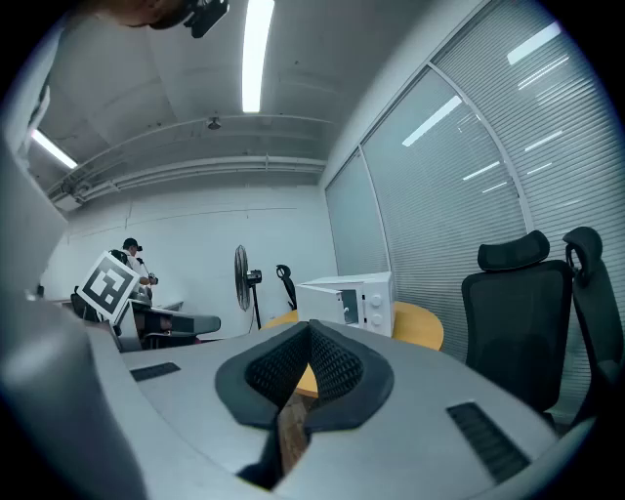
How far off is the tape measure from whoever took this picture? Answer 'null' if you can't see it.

null

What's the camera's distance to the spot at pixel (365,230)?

158cm

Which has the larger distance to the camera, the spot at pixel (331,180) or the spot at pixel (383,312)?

the spot at pixel (331,180)

